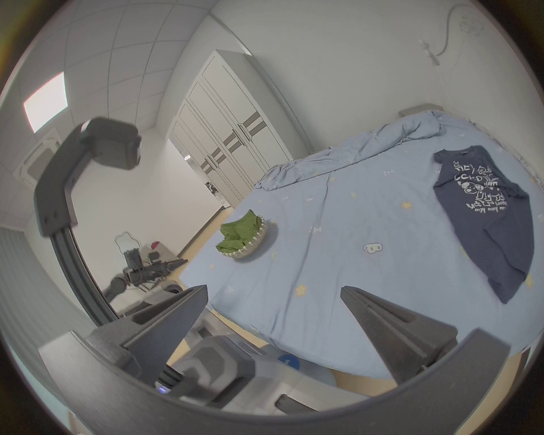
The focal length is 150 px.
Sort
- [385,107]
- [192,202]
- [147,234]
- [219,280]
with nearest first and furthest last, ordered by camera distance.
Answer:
[219,280]
[385,107]
[147,234]
[192,202]

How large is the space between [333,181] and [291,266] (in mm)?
522

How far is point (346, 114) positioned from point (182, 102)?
6.993ft

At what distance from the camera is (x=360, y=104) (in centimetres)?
119.4

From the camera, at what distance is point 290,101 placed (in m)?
1.507

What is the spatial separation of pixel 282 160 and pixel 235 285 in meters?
1.427

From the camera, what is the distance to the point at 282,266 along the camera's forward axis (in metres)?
0.493

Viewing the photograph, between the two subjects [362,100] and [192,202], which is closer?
[362,100]

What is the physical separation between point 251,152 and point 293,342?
1.804 meters

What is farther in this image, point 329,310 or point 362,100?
point 362,100

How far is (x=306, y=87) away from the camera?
1.315 meters

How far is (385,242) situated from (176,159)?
4.173 meters

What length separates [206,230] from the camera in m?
3.418

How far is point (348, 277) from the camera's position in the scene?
0.330 meters

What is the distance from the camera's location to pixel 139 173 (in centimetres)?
252.7

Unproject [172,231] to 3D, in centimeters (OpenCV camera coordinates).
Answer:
(-224.4, 32.7, 294.8)

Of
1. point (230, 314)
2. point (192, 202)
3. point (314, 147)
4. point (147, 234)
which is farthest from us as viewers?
point (192, 202)

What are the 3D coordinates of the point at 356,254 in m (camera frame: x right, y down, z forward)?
(0.235, 0.103, 0.366)

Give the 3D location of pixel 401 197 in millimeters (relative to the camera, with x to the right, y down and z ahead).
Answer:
(444, -68, 399)

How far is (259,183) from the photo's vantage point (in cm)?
149.2

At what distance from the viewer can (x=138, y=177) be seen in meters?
2.520

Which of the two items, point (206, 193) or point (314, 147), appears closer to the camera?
point (314, 147)

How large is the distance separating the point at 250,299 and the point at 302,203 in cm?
52.0
